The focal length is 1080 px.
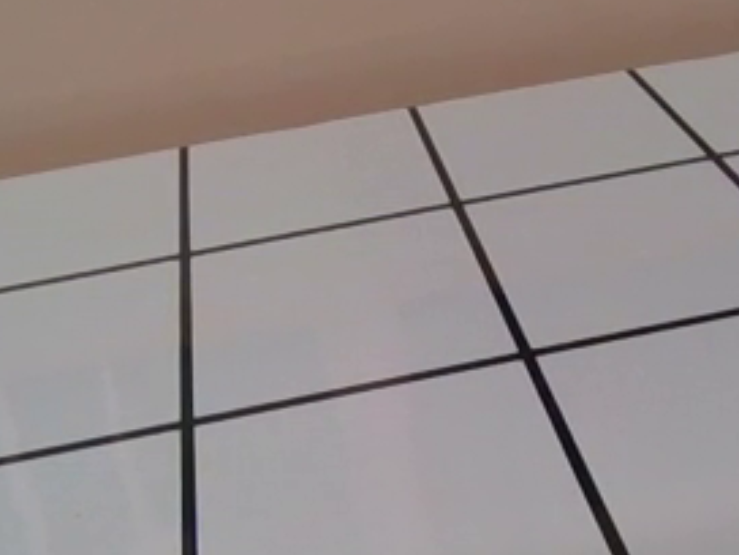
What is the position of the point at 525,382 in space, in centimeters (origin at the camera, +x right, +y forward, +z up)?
(4.5, 30.5, -3.0)

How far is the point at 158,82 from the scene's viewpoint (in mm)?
486

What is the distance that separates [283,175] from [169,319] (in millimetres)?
104

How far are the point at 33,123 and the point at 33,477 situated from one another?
229mm

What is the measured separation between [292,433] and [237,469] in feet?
0.062

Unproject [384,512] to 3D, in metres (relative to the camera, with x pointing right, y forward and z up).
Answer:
(0.004, 0.267, -0.059)

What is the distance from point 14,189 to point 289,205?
0.413 feet

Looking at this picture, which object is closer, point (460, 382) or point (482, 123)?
point (460, 382)

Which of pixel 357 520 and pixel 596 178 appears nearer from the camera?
pixel 357 520

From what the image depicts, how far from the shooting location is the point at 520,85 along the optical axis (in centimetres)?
50.7

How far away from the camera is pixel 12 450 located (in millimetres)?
311

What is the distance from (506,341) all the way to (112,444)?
11.9cm

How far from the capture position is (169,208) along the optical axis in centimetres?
43.2

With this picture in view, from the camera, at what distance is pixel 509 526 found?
0.839ft

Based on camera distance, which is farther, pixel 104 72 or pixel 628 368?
pixel 104 72

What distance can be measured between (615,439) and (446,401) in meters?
0.050

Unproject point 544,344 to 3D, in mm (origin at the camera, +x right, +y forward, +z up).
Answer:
(53, 319, -20)

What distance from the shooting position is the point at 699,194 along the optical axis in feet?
1.266

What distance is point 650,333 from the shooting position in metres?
0.317

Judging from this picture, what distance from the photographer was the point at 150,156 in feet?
1.562

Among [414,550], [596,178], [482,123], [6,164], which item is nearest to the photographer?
[414,550]

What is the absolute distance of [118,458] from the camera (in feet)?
0.987

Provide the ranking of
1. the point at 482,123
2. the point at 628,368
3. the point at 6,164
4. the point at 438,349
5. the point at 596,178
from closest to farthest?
the point at 628,368 → the point at 438,349 → the point at 596,178 → the point at 482,123 → the point at 6,164
